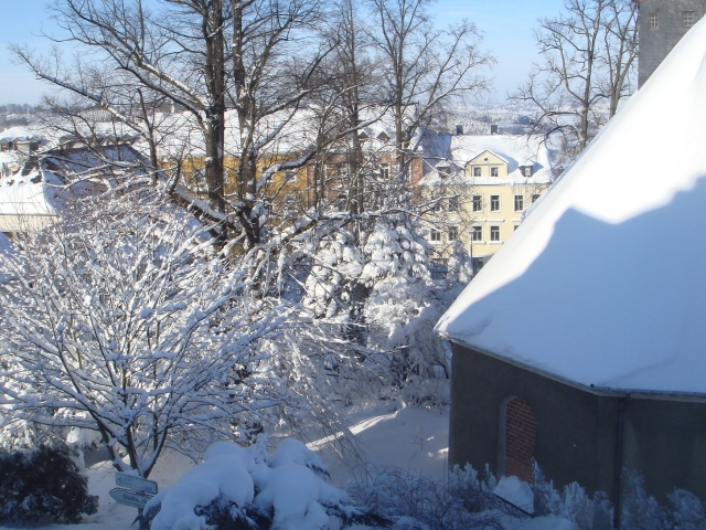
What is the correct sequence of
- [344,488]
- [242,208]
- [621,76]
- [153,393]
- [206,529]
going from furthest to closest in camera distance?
1. [621,76]
2. [242,208]
3. [344,488]
4. [153,393]
5. [206,529]

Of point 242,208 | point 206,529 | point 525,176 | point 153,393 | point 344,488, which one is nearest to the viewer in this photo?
point 206,529

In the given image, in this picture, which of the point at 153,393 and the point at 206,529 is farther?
the point at 153,393

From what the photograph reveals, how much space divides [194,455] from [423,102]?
58.6 ft

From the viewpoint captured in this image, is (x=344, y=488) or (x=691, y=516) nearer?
(x=691, y=516)

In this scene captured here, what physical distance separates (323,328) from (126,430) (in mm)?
6108

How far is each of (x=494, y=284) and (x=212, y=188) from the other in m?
7.03

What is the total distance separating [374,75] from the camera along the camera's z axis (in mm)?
18959

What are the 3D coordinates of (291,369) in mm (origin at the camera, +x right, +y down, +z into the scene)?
(-1185, 2017, 13085)

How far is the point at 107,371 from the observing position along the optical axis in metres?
8.44

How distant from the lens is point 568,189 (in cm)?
1002

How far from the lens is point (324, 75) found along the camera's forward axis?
14909mm

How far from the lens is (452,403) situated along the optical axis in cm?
1066

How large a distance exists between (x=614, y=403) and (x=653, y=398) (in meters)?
0.49

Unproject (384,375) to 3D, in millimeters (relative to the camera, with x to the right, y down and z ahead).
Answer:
(766, 2699, 16476)

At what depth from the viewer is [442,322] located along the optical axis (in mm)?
10308

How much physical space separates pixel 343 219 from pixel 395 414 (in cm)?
610

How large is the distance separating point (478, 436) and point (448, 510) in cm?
260

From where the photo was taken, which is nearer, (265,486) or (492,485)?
(265,486)

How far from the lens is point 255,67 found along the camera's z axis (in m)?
14.0

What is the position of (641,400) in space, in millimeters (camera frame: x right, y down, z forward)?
(3355, 1571, 7895)

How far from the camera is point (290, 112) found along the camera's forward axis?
15887 millimetres

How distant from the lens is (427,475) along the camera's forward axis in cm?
1301
